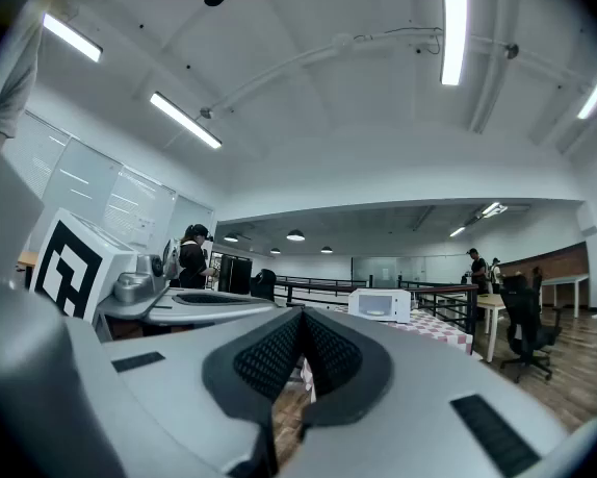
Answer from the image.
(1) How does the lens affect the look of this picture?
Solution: Wide-angle distortion with dark corners
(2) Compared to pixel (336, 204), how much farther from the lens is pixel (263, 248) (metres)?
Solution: About 3.93m
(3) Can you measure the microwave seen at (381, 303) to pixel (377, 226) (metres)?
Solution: About 4.88m
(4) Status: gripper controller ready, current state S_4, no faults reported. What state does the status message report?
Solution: The reported state is S_4.
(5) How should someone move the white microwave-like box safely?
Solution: Keep its door shut and lift it from underneath with support on both sides.
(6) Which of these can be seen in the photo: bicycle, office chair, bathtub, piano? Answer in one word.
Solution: Chair
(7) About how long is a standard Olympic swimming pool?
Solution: A standard Olympic swimming pool is 50 metres long.
